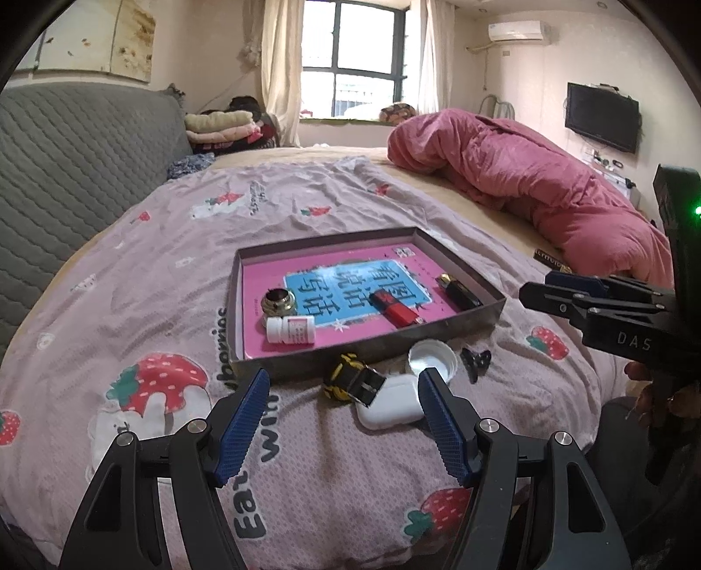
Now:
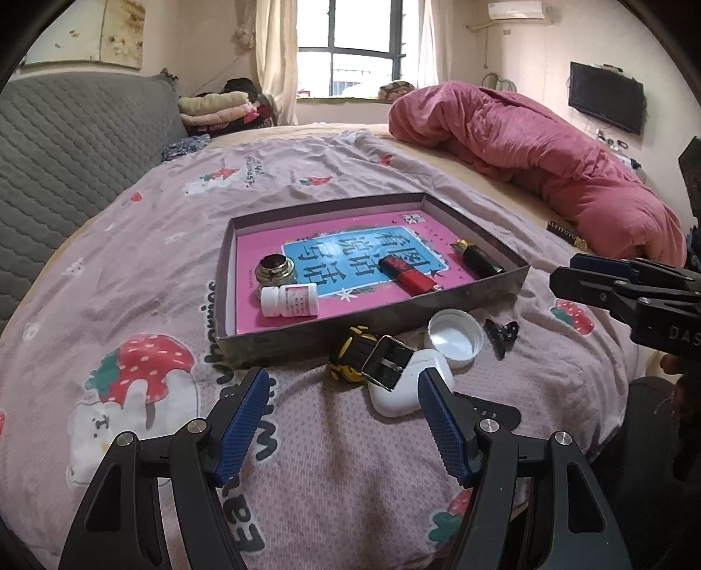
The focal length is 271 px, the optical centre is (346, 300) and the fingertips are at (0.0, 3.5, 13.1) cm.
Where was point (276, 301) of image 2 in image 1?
[279, 330]
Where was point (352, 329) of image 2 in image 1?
[343, 357]
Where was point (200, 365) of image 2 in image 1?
[213, 383]
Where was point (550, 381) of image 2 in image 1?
[518, 403]
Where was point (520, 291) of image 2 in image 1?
[498, 321]
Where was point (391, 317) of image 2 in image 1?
[377, 346]
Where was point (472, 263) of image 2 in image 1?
[454, 297]
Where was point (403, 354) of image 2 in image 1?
[378, 380]
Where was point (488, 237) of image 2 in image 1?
[471, 272]
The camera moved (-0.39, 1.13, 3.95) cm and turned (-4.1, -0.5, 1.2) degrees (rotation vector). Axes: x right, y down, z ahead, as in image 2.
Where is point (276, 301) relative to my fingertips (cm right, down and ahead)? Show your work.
In image 1: (279, 330)
Lens distortion: too large to triangulate
Depth ~ 21.6 cm
Right of the camera = (x - centre x) * depth / focal length = (276 - 346) * 21.6 / 271 = -5.6 cm
Down from the camera = (y - centre y) * depth / focal length = (301 - 300) * 21.6 / 271 = 0.1 cm
Offset = (right, down, depth) - fingertips = (-5.6, 0.1, 21.6) - (0.0, 3.5, 13.1) = (-5.6, -3.4, 8.5) cm
Between the fingers? no
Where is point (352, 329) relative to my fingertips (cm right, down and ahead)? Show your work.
In image 1: (343, 357)
Lens distortion: small
Without the rotation = (343, 357) rotated by (4.1, 0.5, -1.2) degrees = (346, 337)
Shift in y = 337 - 329 = 8 px, too small to triangulate
Depth ~ 18.7 cm
Right of the camera = (x - centre x) * depth / focal length = (352 - 346) * 18.7 / 271 = 0.4 cm
Down from the camera = (y - centre y) * depth / focal length = (329 - 300) * 18.7 / 271 = 2.0 cm
Offset = (right, down, depth) - fingertips = (0.4, 2.0, 18.7) - (0.0, 3.5, 13.1) = (0.4, -1.5, 5.6) cm
Between the fingers? no
